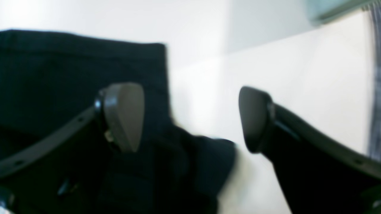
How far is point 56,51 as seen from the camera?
165mm

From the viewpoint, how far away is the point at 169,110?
0.188 m

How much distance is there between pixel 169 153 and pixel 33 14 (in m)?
0.195

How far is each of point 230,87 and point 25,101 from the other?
0.220 metres

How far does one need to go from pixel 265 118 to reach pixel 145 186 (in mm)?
130

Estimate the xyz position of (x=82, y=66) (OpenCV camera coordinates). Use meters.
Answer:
(-0.114, -0.043, 0.171)

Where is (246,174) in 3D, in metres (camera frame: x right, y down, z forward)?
(0.071, 0.086, 0.208)

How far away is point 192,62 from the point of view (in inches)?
7.64

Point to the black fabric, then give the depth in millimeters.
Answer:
(74, 74), 170 millimeters

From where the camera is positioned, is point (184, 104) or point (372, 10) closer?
point (184, 104)

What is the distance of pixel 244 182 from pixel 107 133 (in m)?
0.189

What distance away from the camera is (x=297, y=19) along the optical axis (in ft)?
0.746

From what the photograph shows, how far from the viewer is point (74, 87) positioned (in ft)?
0.558

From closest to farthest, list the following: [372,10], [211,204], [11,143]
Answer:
[11,143]
[211,204]
[372,10]

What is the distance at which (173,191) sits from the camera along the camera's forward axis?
0.536 ft

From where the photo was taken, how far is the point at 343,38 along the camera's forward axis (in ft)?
0.806

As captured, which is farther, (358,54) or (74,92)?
(358,54)

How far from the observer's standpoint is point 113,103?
70 mm
